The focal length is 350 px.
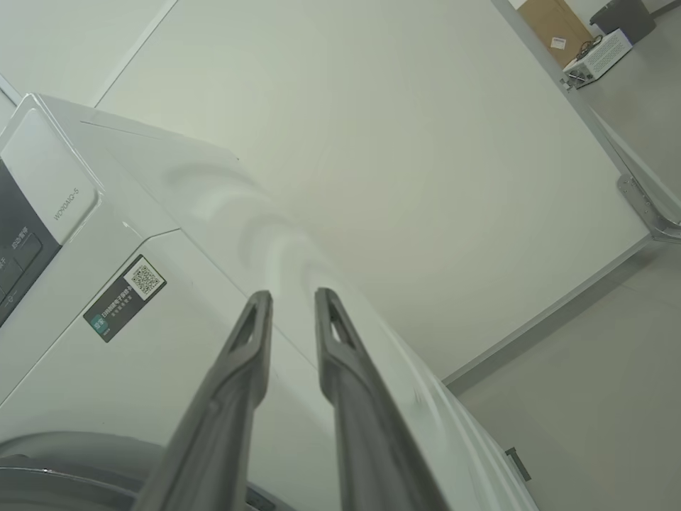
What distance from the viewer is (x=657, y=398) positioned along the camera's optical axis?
66.2cm

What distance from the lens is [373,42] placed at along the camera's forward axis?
30.60 inches

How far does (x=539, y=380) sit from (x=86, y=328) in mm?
936

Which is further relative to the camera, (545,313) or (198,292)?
(545,313)

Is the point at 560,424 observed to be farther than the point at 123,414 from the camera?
Yes

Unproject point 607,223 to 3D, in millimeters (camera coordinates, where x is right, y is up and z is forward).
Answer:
(608, 73, 871)

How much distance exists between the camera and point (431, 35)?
779 mm

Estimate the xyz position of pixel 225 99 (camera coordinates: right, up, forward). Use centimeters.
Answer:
(-26.6, 36.5, 78.5)

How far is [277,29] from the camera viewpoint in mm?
763

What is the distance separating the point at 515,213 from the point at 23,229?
2.937 feet

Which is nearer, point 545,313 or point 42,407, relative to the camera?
point 42,407

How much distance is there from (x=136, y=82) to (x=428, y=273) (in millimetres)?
832

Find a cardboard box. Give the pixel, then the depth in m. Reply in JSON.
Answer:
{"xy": [556, 25], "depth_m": 2.740}

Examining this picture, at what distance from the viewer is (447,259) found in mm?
874

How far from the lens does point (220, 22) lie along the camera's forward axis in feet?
2.474

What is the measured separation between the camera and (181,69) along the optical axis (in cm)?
76.9

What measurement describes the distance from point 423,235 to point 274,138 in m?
0.418

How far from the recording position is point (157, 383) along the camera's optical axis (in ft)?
0.702
